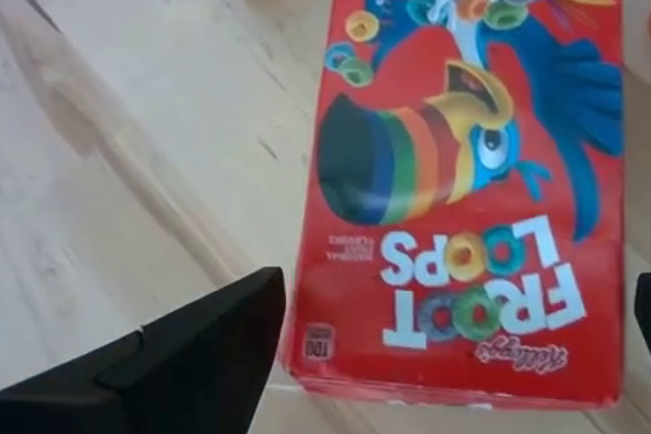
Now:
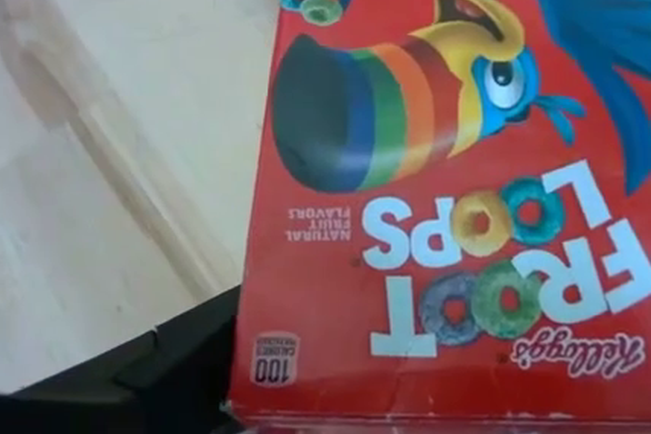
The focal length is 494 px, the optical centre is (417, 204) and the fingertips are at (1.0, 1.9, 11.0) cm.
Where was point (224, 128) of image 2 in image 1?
[228, 142]
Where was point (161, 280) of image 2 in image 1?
[188, 272]
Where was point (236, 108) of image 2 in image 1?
[236, 125]
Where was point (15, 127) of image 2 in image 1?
[53, 155]
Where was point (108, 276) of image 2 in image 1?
[145, 273]
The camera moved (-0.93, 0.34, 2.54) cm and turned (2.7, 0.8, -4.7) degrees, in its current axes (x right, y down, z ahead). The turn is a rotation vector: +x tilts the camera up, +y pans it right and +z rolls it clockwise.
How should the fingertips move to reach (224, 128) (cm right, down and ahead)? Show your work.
In image 1: (228, 142)
Lens distortion: small
Without the rotation = (228, 142) rotated by (-2.7, -0.8, 4.7) degrees = (226, 150)
Parallax in y = 150 − 128 = 22 px
Pixels from centre = 150 − 204 = -54 px
Depth = (focal length × move down − pixels from centre × move ahead) ÷ parallax = (494 × 0.34 − (-54) × 2.54) ÷ 22 = (167.96 − (-137.16)) ÷ 22 = 305.12 ÷ 22 = 13.9 cm
Right of the camera = (x − centre x) × depth ÷ focal length = (224 − 417) × 13.9 ÷ 494 = -5.4 cm
Down from the camera = (y − centre y) × depth ÷ focal length = (128 − 204) × 13.9 ÷ 494 = -2.1 cm
Offset = (right, down, depth) − fingertips = (-5.4, -2.1, 13.9) − (1.0, 1.9, 11.0) = (-6.4, -4.0, 2.9) cm
Is that point where the fingertips would close? no
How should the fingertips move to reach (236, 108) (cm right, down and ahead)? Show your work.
In image 1: (236, 125)
Lens distortion: small
Without the rotation = (236, 125) rotated by (-2.7, -0.8, 4.7) degrees = (236, 134)
Parallax in y = 134 − 108 = 26 px
Pixels from centre = 134 − 204 = -70 px
Depth = (focal length × move down − pixels from centre × move ahead) ÷ parallax = (494 × 0.34 − (-70) × 2.54) ÷ 26 = (167.96 − (-177.8)) ÷ 26 = 345.76 ÷ 26 = 13.3 cm
Right of the camera = (x − centre x) × depth ÷ focal length = (236 − 417) × 13.3 ÷ 494 = -4.9 cm
Down from the camera = (y − centre y) × depth ÷ focal length = (108 − 204) × 13.3 ÷ 494 = -2.6 cm
Offset = (right, down, depth) − fingertips = (-4.9, -2.6, 13.3) − (1.0, 1.9, 11.0) = (-5.9, -4.5, 2.3) cm
Is that point where the fingertips would close? no
